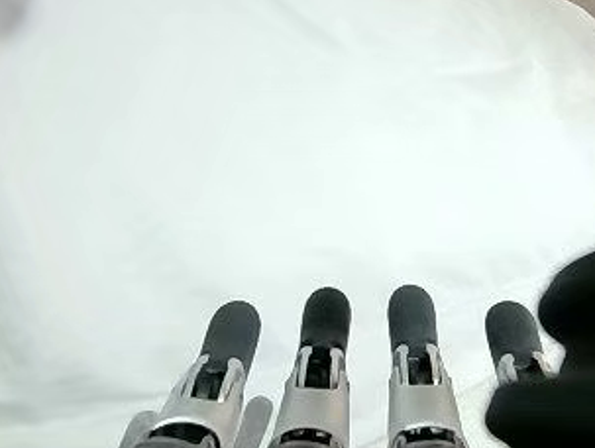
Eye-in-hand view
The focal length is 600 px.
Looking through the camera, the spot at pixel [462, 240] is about 0.374 metres away.
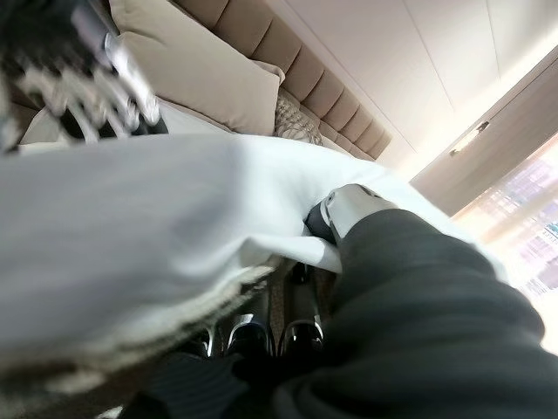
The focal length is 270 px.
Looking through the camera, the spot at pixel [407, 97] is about 1.899 metres away.
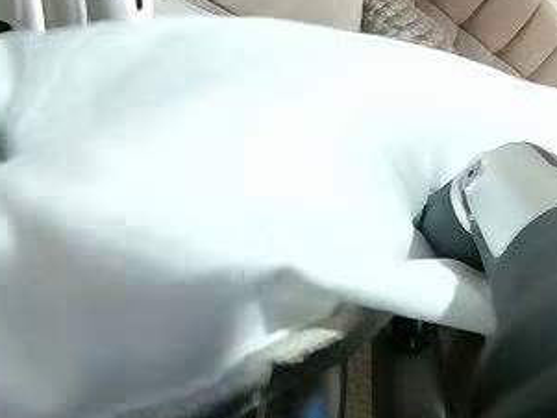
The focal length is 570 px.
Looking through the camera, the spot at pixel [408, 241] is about 0.087 metres away.
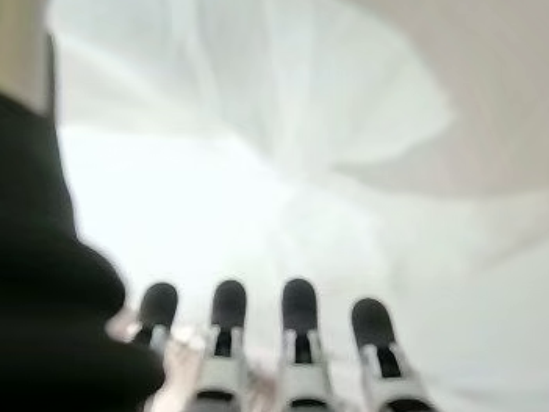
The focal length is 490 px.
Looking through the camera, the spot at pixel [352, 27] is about 0.299 metres away.
